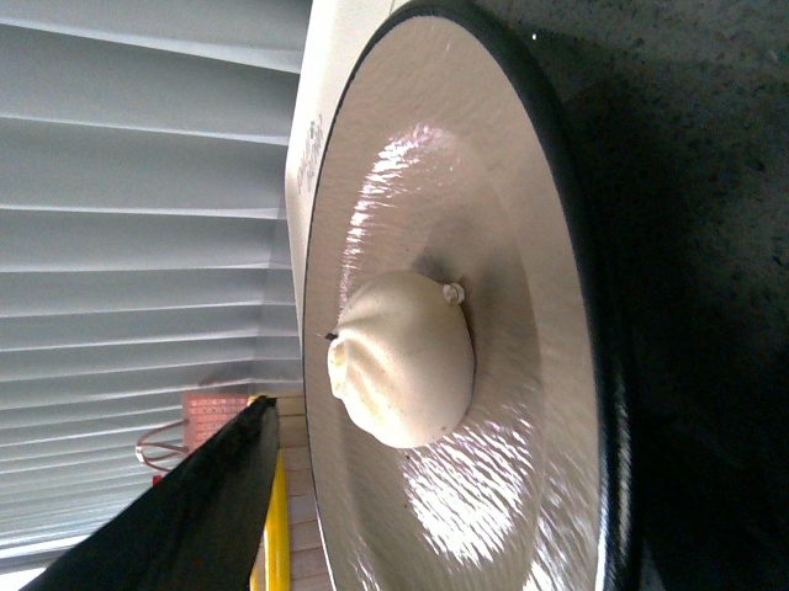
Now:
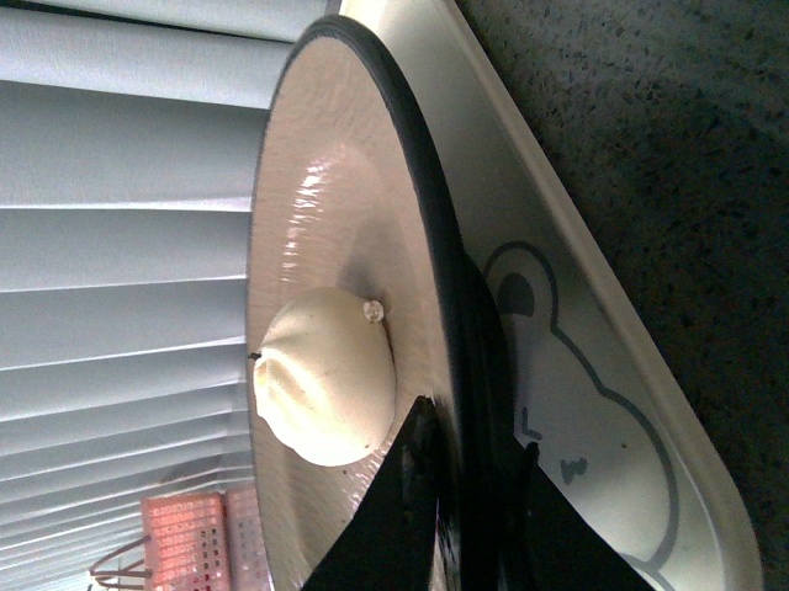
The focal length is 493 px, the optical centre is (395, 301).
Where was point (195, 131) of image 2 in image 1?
out of view
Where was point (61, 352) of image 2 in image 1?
[126, 200]
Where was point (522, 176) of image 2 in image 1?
out of view
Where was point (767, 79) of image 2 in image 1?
out of view
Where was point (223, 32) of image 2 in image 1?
out of view
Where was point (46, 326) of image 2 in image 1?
[117, 175]
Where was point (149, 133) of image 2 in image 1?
out of view
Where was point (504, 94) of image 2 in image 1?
out of view
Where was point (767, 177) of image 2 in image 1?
out of view
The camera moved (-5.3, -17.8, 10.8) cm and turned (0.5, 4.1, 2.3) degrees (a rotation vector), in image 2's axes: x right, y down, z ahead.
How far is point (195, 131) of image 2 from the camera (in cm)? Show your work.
Same point in image 1: out of view, so can't triangulate
Depth ≈ 37.0 cm
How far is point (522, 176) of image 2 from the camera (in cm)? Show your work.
Same point in image 1: out of view, so can't triangulate
Depth ≈ 13.3 cm
